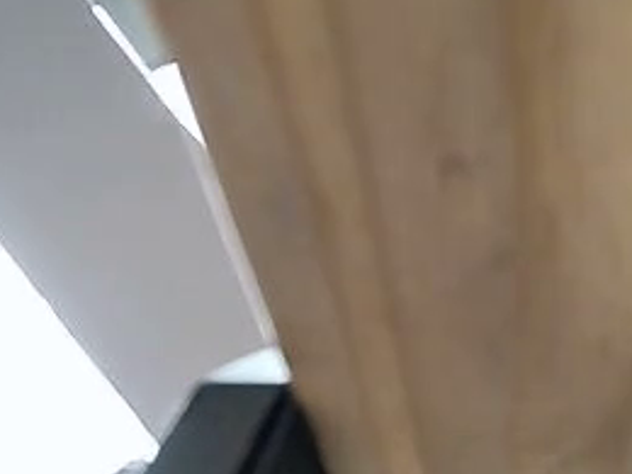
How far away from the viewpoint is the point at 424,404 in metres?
0.071

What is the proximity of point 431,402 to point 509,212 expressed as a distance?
0.85 inches

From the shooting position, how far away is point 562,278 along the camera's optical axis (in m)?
0.061

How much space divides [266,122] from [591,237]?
2.8 centimetres

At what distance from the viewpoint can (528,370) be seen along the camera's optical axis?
6.6 centimetres

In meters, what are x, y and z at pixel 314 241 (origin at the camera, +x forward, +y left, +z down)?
(0.066, 0.000, 0.000)

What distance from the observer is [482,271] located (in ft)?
0.206

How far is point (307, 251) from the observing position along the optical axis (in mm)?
67

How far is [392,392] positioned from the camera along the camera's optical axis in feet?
0.233

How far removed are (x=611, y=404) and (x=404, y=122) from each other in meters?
0.033

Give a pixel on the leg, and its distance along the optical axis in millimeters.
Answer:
[516, 202], 59 millimeters

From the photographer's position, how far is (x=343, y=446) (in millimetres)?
77

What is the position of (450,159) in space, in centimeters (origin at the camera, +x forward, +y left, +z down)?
(5.9, -1.1, -0.6)

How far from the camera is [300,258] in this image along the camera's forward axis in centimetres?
6.7
